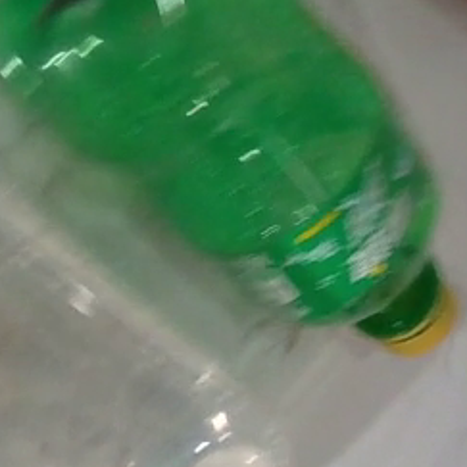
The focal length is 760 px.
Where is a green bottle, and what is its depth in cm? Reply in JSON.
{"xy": [166, 43], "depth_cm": 13.9}
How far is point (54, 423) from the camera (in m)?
0.190
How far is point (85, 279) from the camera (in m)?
0.191
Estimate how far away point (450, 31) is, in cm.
28.8
